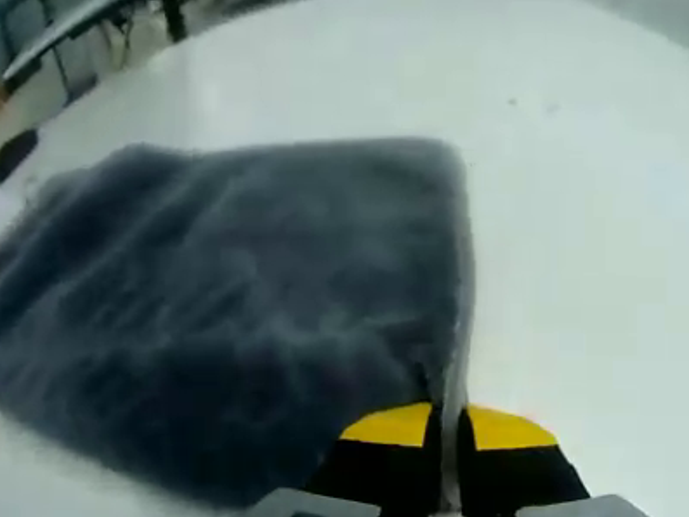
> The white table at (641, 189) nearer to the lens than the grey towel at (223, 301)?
no
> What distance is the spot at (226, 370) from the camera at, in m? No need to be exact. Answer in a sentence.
From the lens, the spot at (226, 370) is about 0.13 m away.
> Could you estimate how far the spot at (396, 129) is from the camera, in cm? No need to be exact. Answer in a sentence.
Measured from the camera, the spot at (396, 129) is 25 cm away.
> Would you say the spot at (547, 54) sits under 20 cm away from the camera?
no
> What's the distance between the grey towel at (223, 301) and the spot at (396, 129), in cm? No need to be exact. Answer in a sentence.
The real-world distance between the grey towel at (223, 301) and the spot at (396, 129) is approximately 17 cm.
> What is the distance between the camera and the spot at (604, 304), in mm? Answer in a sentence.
The camera sees the spot at (604, 304) at a depth of 146 mm.
